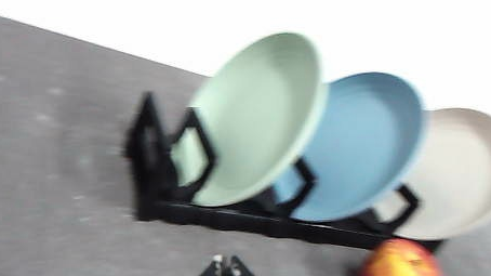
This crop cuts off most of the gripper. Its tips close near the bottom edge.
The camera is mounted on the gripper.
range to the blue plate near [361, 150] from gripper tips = 44.7 centimeters
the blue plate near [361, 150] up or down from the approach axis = down
